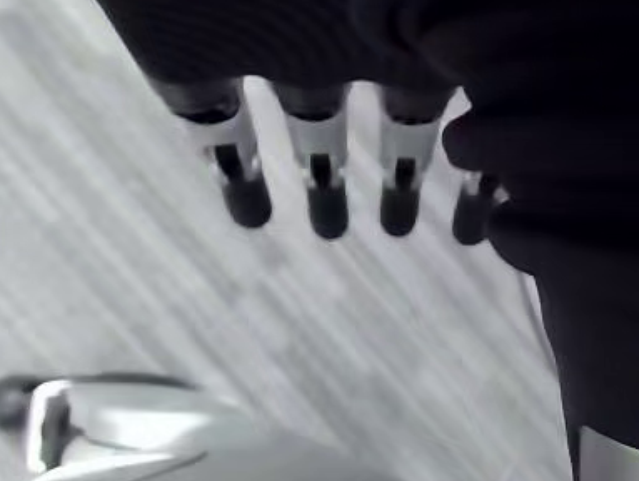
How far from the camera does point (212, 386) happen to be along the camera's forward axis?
0.631m

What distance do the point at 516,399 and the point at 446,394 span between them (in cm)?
12.7

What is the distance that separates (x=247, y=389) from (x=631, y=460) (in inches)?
23.77

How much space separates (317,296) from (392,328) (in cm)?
12.3

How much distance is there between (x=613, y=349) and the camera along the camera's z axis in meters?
0.074

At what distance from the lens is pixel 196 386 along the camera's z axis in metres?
0.619

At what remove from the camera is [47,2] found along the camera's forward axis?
70.0cm

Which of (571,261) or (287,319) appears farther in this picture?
(287,319)

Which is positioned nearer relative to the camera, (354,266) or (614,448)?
(614,448)

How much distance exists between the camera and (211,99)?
12.4 centimetres

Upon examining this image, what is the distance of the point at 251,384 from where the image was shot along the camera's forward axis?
0.647m

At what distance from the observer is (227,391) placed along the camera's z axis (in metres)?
0.636

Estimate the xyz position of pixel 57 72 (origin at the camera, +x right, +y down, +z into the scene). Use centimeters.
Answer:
(-31.1, -19.5, 68.1)

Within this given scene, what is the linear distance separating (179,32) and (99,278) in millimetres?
591

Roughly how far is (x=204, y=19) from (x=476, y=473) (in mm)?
756

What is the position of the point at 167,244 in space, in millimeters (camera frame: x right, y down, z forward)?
(-189, 8, 664)

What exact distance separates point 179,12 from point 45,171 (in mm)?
634

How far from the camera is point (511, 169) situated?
0.237 ft

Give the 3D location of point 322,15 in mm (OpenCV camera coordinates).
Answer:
(1, -33, 81)

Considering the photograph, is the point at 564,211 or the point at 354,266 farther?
the point at 354,266

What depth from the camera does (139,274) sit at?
0.643 m
